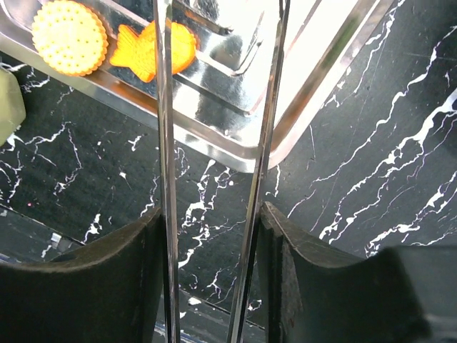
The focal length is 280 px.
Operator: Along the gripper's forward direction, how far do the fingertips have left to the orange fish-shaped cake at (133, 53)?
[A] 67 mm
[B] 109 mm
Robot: B
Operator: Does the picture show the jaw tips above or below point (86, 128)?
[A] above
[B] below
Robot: B
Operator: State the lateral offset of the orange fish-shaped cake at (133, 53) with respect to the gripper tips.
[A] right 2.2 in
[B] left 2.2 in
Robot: B
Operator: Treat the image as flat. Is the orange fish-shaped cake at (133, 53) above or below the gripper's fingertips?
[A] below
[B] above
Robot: B
